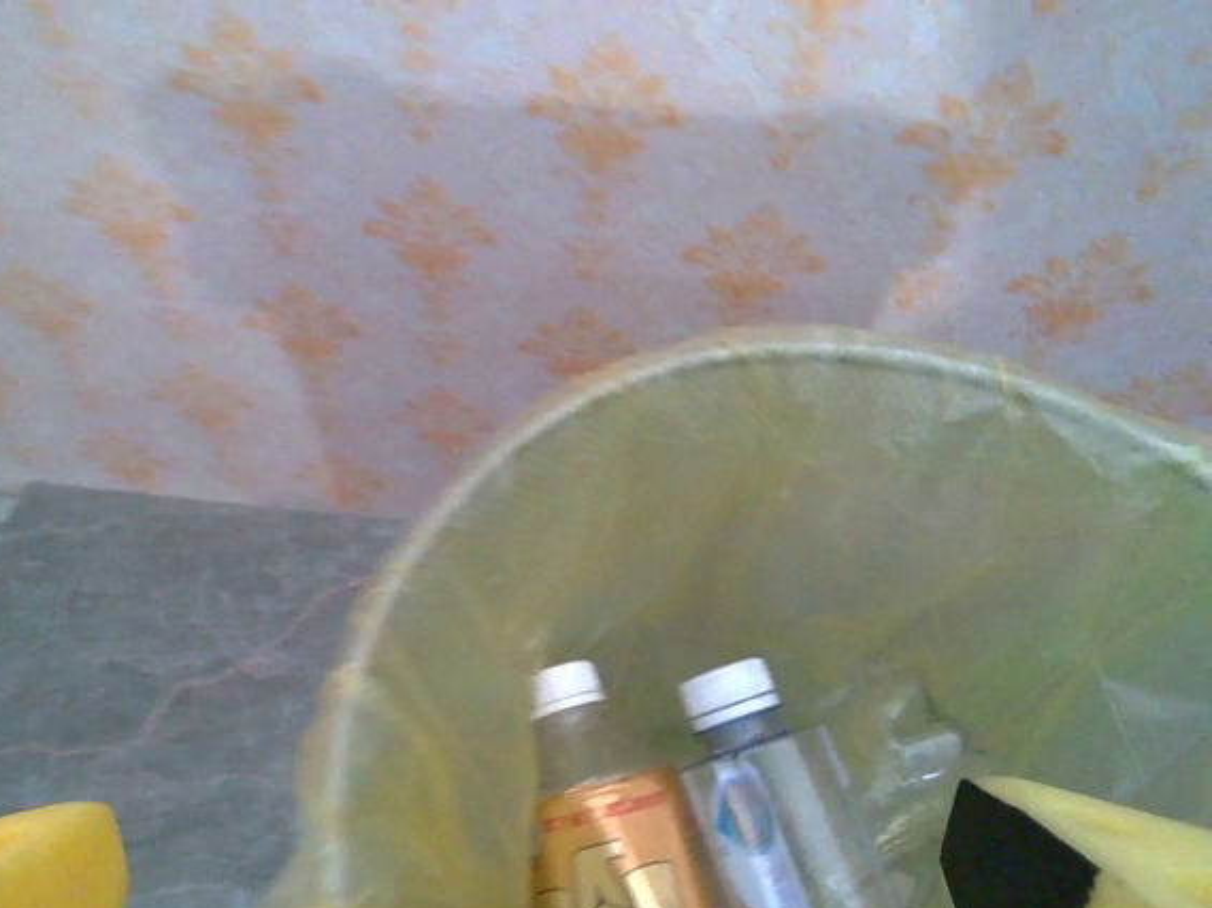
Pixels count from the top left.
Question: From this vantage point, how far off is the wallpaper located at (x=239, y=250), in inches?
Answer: Estimated at 15.5 in.

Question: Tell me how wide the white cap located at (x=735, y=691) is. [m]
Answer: That'd be about 0.018 m.

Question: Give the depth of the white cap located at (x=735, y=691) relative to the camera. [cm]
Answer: I'd estimate 29.8 cm.

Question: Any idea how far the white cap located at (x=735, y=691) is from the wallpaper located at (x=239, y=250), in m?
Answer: About 0.297 m apart.

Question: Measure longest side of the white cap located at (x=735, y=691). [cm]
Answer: About 3.2 cm.

